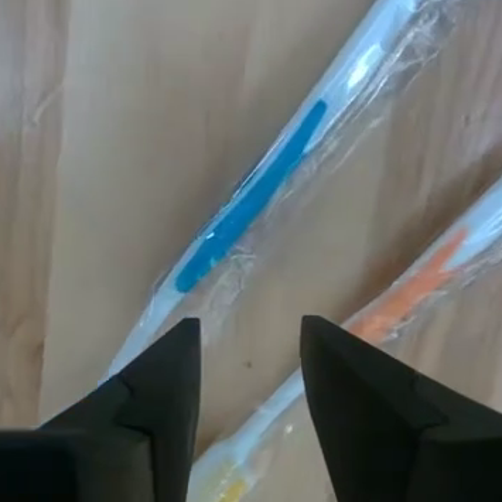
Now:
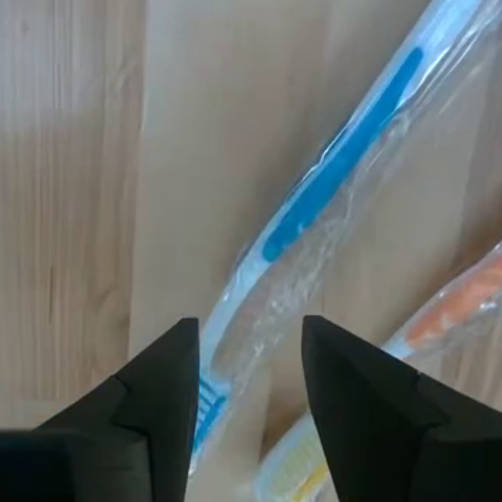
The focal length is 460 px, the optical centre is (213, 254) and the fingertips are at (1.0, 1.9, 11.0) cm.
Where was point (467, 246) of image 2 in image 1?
[370, 282]
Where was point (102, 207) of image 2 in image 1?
[17, 232]
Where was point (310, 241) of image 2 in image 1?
[222, 274]
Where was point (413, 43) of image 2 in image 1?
[319, 93]
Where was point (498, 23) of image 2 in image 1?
[394, 81]
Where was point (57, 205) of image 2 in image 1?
out of view
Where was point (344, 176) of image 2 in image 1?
[255, 213]
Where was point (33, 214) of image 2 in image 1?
out of view
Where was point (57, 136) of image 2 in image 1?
out of view
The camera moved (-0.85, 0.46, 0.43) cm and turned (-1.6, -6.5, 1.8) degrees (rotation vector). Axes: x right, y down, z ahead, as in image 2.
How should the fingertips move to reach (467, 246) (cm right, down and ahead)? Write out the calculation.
In image 1: (370, 282)
Lens distortion: small
With the camera's turn undone = (370, 282) rotated by (1.6, 6.5, -1.8) degrees = (431, 264)
Parallax in x = 431 - 467 = -36 px
Pixels from centre = 431 - 213 = 218 px
Depth = (focal length · move right - pixels from centre · move ahead) / parallax = (460 · (-0.85) - 218 · 0.43) / (-36) = (-391 - 93.74) / (-36) = -484.74 / (-36) = 13.5 cm
Right of the camera = (x - centre x) · depth / focal length = (467 - 213) · 13.5 / 460 = 7.5 cm
Down from the camera = (y - centre y) · depth / focal length = (246 - 254) · 13.5 / 460 = -0.2 cm
From the fingertips = (right, down, depth) - fingertips = (7.5, -0.2, 13.5) - (1.0, 1.9, 11.0) = (6.5, -2.1, 2.5) cm
Between the fingers? no
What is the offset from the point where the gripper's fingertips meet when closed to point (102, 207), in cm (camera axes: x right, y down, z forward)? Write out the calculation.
In image 1: (17, 232)
Lens distortion: small
With the camera's turn undone = (17, 232) rotated by (1.6, 6.5, -1.8) degrees = (75, 225)
Parallax in x = 75 - 102 = -27 px
Pixels from centre = 75 - 213 = -138 px
Depth = (focal length · move right - pixels from centre · move ahead) / parallax = (460 · (-0.85) - (-138) · 0.43) / (-27) = (-391 - (-59.34)) / (-27) = -331.66 / (-27) = 12.3 cm
Right of the camera = (x - centre x) · depth / focal length = (102 - 213) · 12.3 / 460 = -3.0 cm
Down from the camera = (y - centre y) · depth / focal length = (207 - 254) · 12.3 / 460 = -1.3 cm
From the fingertips = (right, down, depth) - fingertips = (-3.0, -1.3, 12.3) - (1.0, 1.9, 11.0) = (-4.0, -3.2, 1.3) cm
Between the fingers? no
